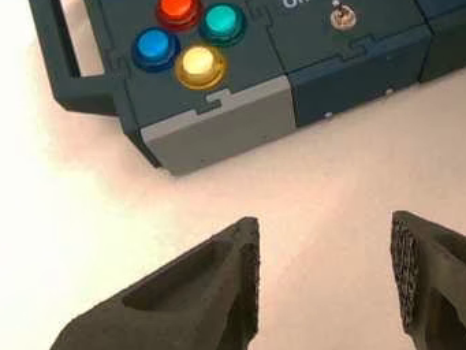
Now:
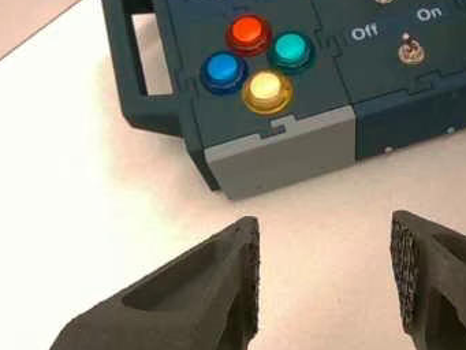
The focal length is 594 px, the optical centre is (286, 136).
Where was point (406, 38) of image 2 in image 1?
[337, 4]
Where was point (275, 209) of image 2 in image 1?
[221, 182]
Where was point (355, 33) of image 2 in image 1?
[287, 1]
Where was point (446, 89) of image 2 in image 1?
[379, 53]
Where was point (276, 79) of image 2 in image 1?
[209, 53]
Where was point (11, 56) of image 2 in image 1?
out of view
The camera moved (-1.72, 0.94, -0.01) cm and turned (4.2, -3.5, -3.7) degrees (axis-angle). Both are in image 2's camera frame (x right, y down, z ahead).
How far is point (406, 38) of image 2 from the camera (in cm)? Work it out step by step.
Match in image 1: (337, 4)
Lens distortion: small
Without the rotation = (337, 4) rotated by (-4.2, 3.5, 3.7) degrees = (380, 53)
Shift in x = 380 - 406 = -26 px
Pixels from centre = 380 - 286 = 94 px
Depth = (focal length × move right - pixels from centre × move ahead) / shift = (594 × (-1.72) - 94 × (-0.01)) / (-26) = (-1021.68 - (-0.94)) / (-26) = -1020.74 / (-26) = 39.3 cm
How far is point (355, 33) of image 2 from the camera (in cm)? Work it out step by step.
Match in image 1: (287, 1)
Lens distortion: small
Without the rotation = (287, 1) rotated by (-4.2, 3.5, 3.7) degrees = (330, 47)
Shift in x = 330 - 355 = -25 px
Pixels from centre = 330 - 286 = 44 px
Depth = (focal length × move right - pixels from centre × move ahead) / shift = (594 × (-1.72) - 44 × (-0.01)) / (-25) = (-1021.68 - (-0.44)) / (-25) = -1021.24 / (-25) = 40.8 cm
